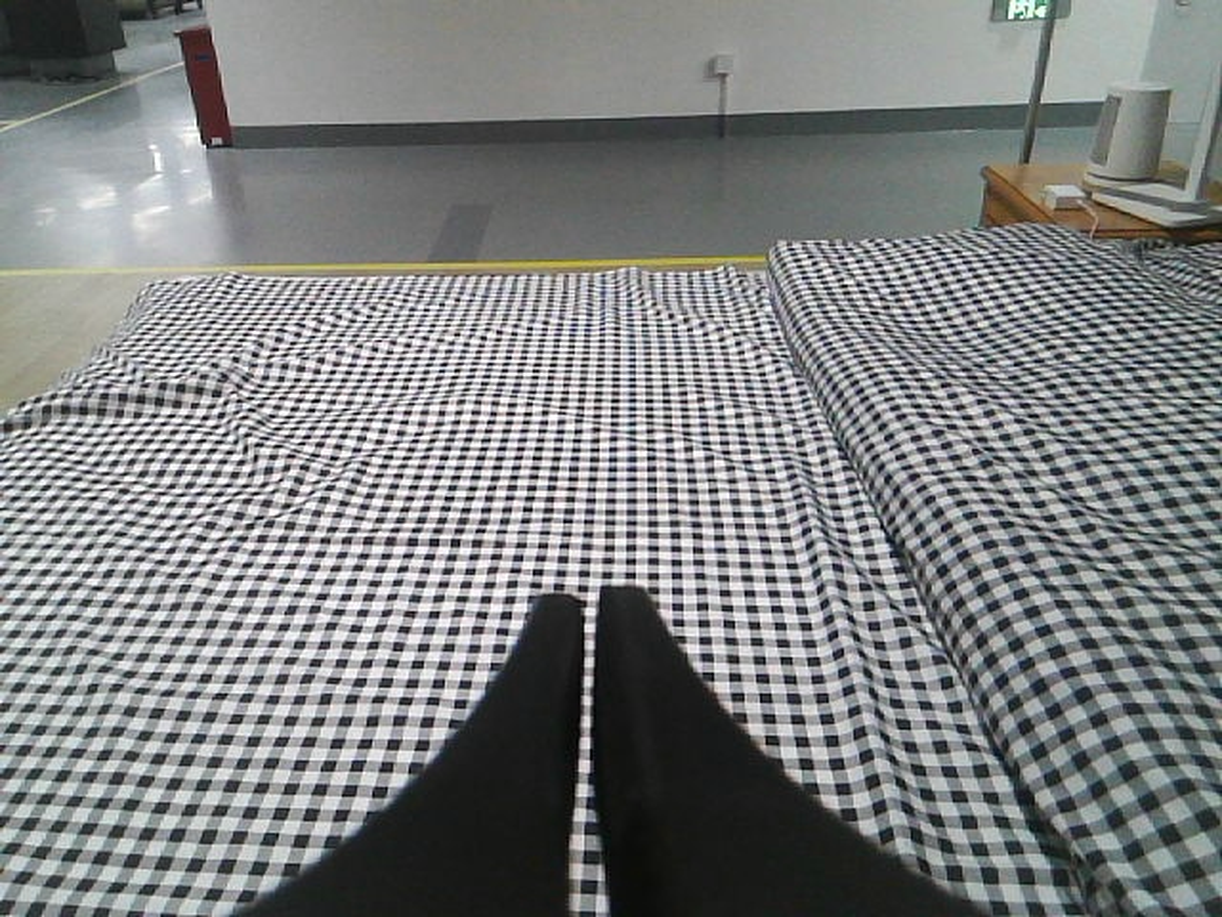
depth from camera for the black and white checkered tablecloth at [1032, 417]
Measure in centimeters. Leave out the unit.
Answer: 92.0
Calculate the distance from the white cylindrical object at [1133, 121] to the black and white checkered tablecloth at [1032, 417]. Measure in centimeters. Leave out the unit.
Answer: 121.0
